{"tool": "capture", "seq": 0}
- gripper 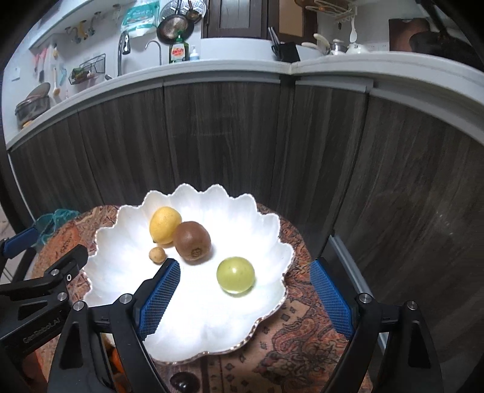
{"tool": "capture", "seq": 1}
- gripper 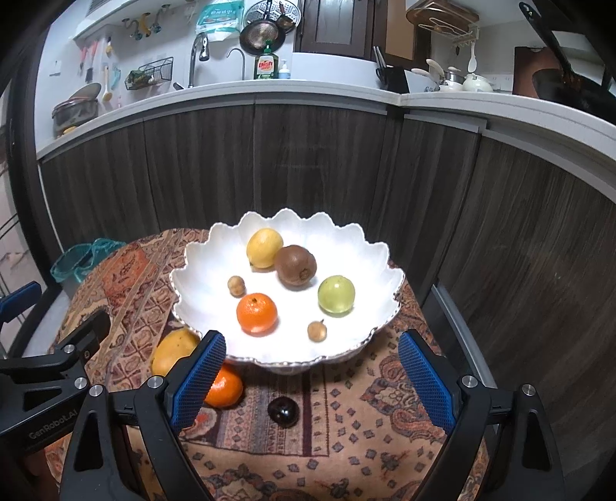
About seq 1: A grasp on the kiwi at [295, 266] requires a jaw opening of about 6 cm.
